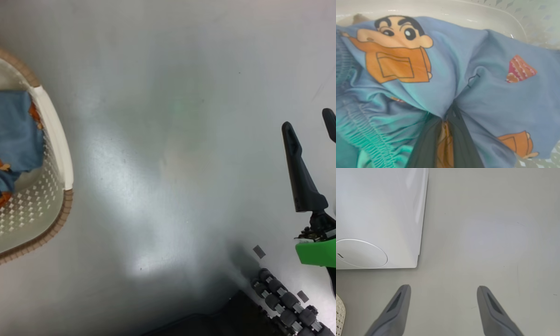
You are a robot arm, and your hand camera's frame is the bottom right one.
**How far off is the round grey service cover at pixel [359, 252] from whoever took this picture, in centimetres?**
It's 33.0 centimetres away.

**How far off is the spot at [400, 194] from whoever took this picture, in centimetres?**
It's 25.8 centimetres away.

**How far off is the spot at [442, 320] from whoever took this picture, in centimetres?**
It's 32.6 centimetres away.

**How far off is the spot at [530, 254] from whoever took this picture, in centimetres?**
It's 41.4 centimetres away.

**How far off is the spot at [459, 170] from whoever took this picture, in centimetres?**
It's 61.7 centimetres away.

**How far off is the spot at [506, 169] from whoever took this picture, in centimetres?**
It's 61.7 centimetres away.

